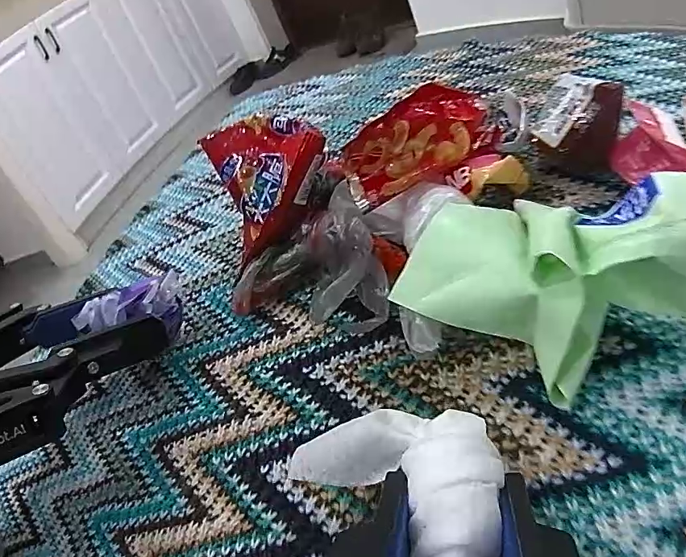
Q1. Of pixel <609, 19> and pixel <61, 247>, which sits deeper in the scene?
A1. Pixel <61, 247>, by depth.

Q2. Could you estimate how far pixel <288, 59> is from the camera?
A2. Close to 2.57 metres.

Q3. How far does pixel <230, 546> lie from the point of view of this shot?
A3. Looks like 0.14 metres.

Q4. I'd like the distance from the camera to pixel <137, 204>.
A4. Its depth is about 1.99 metres.

Q5. ok so pixel <194, 119> and pixel <635, 406>, which one is further away from the camera in this shot
A5. Pixel <194, 119> is the farther one.

Q6. Taking depth into account, what's the distance between pixel <635, 406> and pixel <137, 204>?
A6. I'd say 2.14 metres.

Q7. I'd like to know the distance between pixel <230, 546> and pixel <61, 247>.
A7. 2.01 metres

